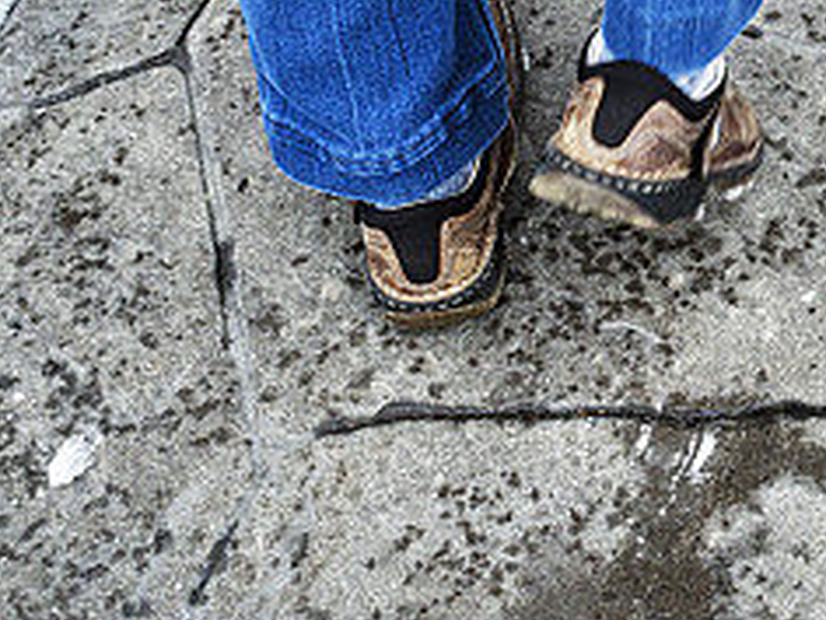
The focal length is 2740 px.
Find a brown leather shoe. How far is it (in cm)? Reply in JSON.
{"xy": [453, 229], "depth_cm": 176.8}
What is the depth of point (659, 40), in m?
1.78
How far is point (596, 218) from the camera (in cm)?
186.7
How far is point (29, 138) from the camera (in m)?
1.93
